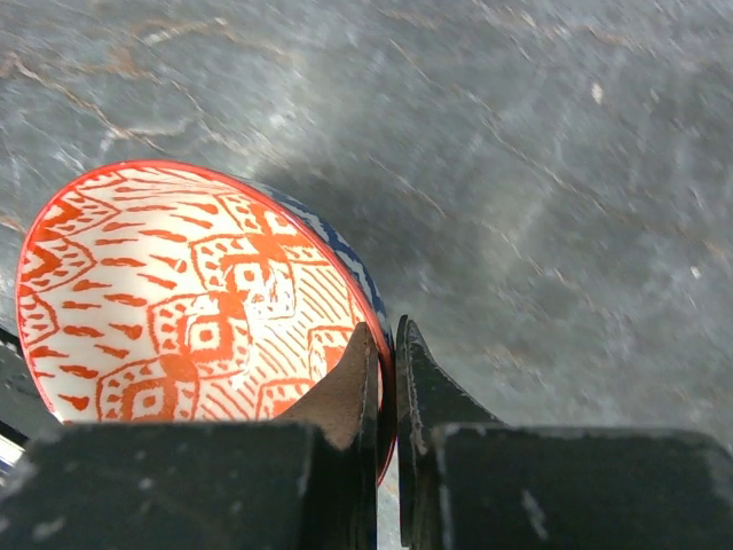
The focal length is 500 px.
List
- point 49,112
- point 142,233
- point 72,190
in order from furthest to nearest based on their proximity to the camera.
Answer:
point 49,112 → point 142,233 → point 72,190

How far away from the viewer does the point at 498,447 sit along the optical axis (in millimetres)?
33

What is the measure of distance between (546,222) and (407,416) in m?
0.13

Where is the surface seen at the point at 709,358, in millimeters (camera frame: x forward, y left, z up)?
(192, -140, -34)

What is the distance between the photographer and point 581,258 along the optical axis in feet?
0.62

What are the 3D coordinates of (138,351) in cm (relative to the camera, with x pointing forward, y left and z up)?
(17.7, 7.9, -2.7)

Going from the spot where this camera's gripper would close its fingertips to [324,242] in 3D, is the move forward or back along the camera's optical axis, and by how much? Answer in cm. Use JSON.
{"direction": "back", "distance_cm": 2.7}

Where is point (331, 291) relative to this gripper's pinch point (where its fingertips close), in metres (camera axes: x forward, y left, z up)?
(0.016, 0.019, 0.012)

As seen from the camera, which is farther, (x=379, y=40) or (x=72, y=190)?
(x=379, y=40)

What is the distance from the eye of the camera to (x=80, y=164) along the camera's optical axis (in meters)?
0.21

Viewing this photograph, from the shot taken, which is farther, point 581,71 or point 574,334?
point 574,334

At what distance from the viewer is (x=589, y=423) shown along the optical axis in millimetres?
206

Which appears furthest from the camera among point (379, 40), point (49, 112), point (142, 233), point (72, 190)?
point (49, 112)

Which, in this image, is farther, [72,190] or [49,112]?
[49,112]

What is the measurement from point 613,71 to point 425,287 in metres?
0.11

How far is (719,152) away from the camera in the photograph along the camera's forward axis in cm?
17.3

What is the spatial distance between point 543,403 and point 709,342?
0.07 meters

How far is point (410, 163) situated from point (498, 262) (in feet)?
0.17

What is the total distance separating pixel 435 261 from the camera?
199mm

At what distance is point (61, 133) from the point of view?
0.685 feet

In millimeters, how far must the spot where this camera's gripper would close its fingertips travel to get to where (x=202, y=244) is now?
70

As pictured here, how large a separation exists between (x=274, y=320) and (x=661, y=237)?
0.15 meters

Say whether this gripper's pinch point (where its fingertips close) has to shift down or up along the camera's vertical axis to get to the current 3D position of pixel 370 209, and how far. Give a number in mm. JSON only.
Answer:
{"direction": "up", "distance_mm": 43}

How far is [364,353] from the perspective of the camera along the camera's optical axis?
0.11 metres

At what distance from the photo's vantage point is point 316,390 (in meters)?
0.09

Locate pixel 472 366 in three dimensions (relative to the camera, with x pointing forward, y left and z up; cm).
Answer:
(20.7, -4.5, -3.9)

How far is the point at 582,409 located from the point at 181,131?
20.1 cm
